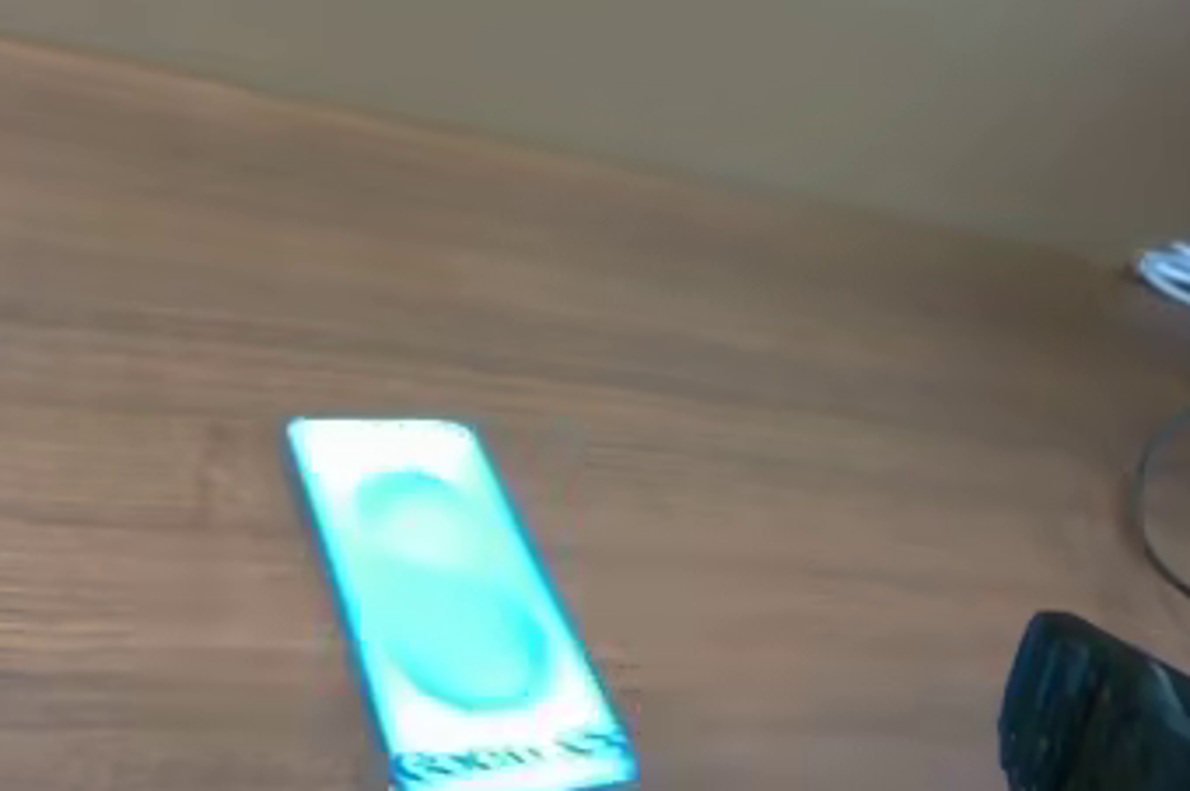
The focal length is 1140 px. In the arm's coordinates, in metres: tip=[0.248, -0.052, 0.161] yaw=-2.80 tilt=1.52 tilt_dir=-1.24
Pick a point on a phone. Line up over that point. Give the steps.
Phone: pixel (491, 712)
Where the gripper would land: below the image
Gap right in the image ~ 0.062 m
Gap up in the image ~ 0.144 m
Image right, in the arm's axes = (cos(yaw), sin(yaw)) = (cos(-2.80), sin(-2.80)) = (-0.942, -0.335)
Image up, in the arm's axes = (-sin(yaw), cos(yaw)) = (0.335, -0.942)
Move = gap right * image right + gap up * image up = 0.062 * (-0.942, -0.335) + 0.144 * (0.335, -0.942) = (-0.010, -0.156) m
New position = tip + move = (0.248, -0.052) + (-0.010, -0.156) = (0.238, -0.208) m
Length of the move = sqrt((-0.010)**2 + (-0.156)**2) = 0.156 m
Lined up before the move (within 0.02 m)? 0.156 >= 0.02, so no
